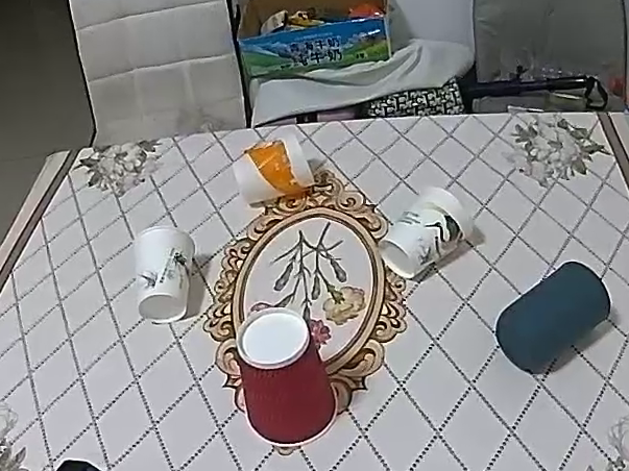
[request] What would you say the width of the red cup seen at column 286, row 389 is?
[reply] 7.0 centimetres
[request] How far from the camera would you say the white mug seen at column 164, row 252 is?
[reply] 69.0 centimetres
[request] Distance of the white flowered cup seen at column 431, row 229 from the lens?
[reply] 71.4 centimetres
